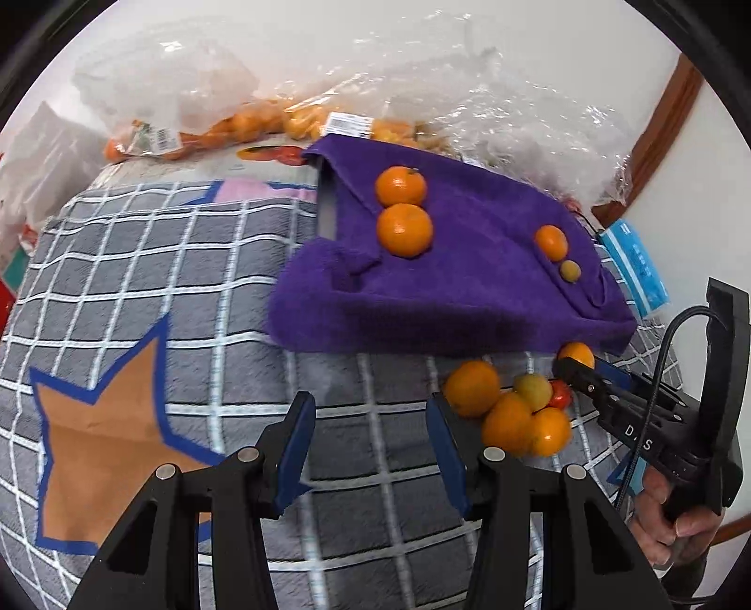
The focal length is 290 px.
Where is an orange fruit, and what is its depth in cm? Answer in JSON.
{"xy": [402, 227], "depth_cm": 18.8}
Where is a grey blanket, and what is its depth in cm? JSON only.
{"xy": [376, 534], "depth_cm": 11.1}
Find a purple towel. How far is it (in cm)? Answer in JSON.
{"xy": [483, 291], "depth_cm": 21.3}
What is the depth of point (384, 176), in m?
0.217
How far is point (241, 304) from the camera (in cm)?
15.5
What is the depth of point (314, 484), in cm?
11.7
